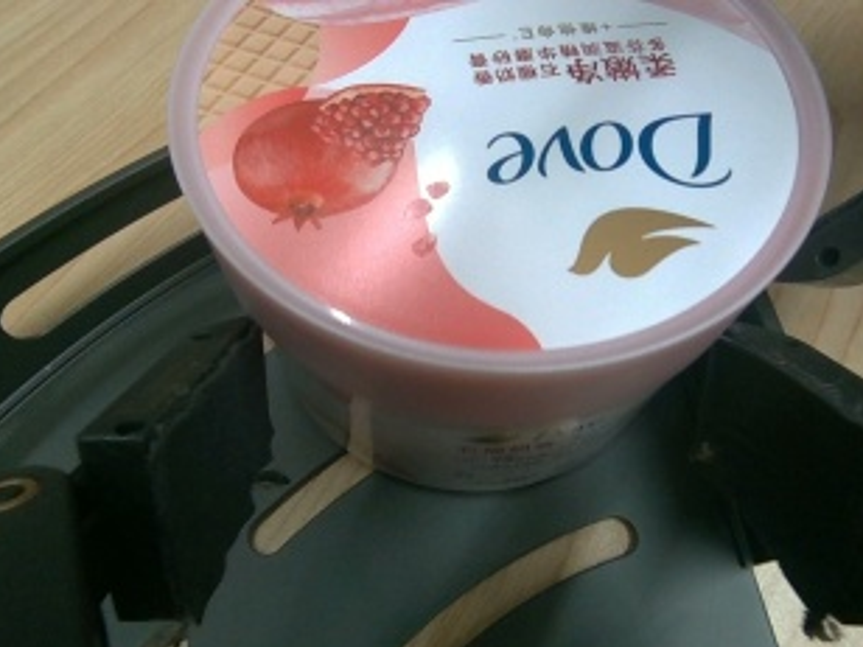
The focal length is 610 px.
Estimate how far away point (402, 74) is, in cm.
8.0
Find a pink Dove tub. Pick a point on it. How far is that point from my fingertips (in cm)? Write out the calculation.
Where the fingertips would meet: at (480, 376), depth ≈ 11.4 cm
Pink Dove tub: at (505, 211), depth ≈ 7.0 cm
Forward = object depth - fingertip depth = 7.0 - 11.4 = -4.4 cm
Right of the fingertips ≈ -0.1 cm
Down from the fingertips ≈ -2.2 cm
Total distance = √(forward² + right² + down²) = √((-4.4)² + (-0.1)² + (-2.2)²) = 4.9 cm
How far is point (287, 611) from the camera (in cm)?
12.5
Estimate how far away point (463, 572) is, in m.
0.13
